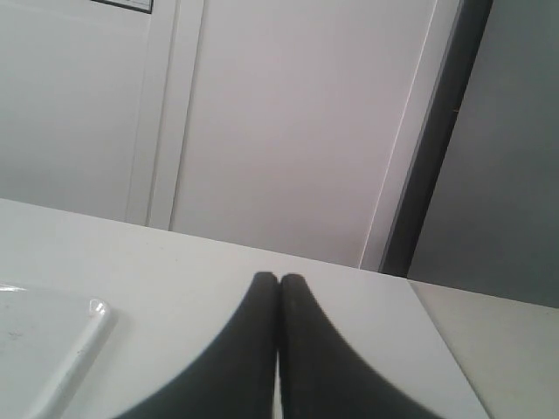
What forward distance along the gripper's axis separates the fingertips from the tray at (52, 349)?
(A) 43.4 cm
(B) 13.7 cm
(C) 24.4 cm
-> (C) 24.4 cm
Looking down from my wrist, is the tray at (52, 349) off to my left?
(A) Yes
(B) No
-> (A) Yes
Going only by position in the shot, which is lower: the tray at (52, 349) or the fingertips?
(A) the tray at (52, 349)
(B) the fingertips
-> (A) the tray at (52, 349)
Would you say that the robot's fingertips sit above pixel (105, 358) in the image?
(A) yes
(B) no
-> (A) yes
